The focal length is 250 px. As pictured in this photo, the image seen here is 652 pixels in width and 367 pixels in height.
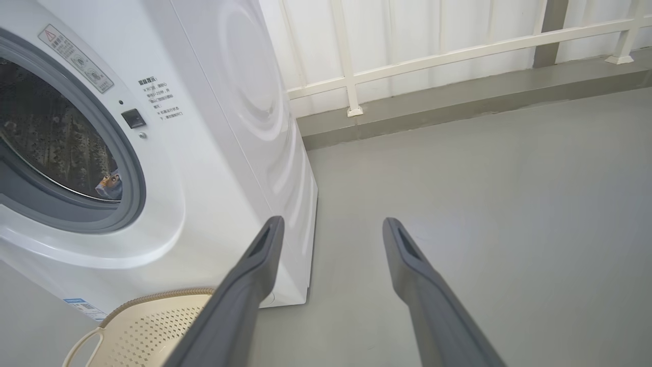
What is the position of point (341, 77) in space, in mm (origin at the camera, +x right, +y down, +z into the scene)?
(71, -426, 1014)

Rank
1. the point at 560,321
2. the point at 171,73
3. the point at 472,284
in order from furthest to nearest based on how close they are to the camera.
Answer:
the point at 472,284 → the point at 560,321 → the point at 171,73

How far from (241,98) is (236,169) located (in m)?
0.122

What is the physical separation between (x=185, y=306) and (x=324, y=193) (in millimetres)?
496

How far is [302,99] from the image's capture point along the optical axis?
1122 millimetres

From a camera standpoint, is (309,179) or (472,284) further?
(309,179)

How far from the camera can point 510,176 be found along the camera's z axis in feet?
2.230

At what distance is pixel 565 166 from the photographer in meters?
0.648

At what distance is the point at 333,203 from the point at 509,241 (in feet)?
1.506

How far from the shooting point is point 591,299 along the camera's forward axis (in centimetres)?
38.9

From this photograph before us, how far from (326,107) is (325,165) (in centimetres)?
31.2

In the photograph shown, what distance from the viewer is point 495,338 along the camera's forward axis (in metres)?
0.389

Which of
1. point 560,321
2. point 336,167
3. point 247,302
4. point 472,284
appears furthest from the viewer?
point 336,167

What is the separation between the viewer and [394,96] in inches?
45.68

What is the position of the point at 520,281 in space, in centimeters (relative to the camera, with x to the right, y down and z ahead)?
(36.4, 18.6, 44.9)

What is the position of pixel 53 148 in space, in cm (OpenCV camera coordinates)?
(-57.4, -7.0, 50.1)

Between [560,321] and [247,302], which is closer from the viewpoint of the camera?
[247,302]

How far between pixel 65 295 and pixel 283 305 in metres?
0.507

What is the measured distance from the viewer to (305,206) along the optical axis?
64.7cm

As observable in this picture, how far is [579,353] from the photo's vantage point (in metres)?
0.339

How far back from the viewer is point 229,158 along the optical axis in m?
0.328

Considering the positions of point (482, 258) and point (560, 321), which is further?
point (482, 258)

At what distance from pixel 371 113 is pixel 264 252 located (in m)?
1.082
